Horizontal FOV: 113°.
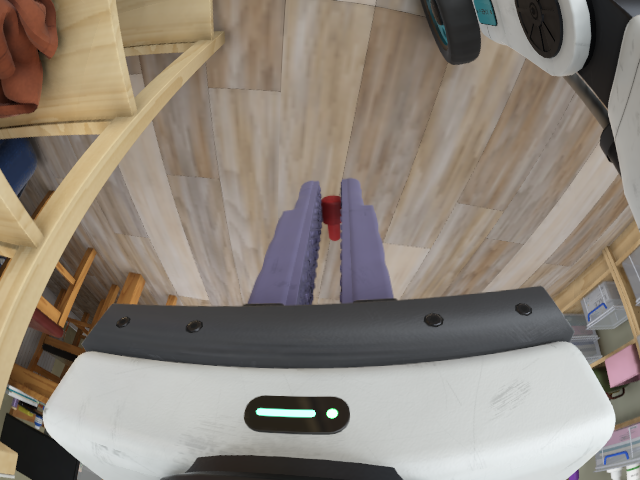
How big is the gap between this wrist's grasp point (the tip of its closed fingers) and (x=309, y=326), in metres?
0.141

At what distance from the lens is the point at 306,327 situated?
7.4cm

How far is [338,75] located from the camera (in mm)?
672

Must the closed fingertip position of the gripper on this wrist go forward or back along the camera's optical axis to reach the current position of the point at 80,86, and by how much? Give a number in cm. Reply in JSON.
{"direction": "forward", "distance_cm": 10.5}

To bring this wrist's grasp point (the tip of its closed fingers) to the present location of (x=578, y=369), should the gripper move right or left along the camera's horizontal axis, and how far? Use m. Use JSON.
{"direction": "right", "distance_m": 0.046}

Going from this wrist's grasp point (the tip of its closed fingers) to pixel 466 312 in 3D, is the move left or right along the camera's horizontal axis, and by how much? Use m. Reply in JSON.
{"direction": "right", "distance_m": 0.027}

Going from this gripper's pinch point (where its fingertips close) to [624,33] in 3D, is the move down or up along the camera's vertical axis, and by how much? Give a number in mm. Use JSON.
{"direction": "up", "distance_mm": 98}

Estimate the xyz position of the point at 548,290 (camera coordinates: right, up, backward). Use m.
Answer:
(1.126, -0.249, -1.320)

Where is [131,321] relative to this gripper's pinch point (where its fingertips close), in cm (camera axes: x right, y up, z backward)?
(-6.1, -5.0, 12.7)

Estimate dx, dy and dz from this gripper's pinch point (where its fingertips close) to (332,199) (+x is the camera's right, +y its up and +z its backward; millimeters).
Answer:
(0, -2, 8)

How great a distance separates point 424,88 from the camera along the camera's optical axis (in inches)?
26.53

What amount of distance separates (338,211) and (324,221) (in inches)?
0.45

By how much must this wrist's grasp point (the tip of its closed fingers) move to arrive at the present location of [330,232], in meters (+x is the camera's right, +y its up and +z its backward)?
(-0.001, -0.022, -0.002)

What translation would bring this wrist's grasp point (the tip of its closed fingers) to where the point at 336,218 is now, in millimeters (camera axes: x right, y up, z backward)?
(3, -14, 7)

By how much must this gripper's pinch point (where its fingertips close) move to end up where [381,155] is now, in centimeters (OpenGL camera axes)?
(15.7, 19.9, -63.4)

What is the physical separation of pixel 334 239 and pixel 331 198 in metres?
0.027

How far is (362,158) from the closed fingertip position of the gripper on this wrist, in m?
0.684

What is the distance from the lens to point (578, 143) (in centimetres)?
70.5

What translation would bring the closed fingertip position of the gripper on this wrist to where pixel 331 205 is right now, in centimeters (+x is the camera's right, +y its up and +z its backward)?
(-0.1, -0.6, 1.1)
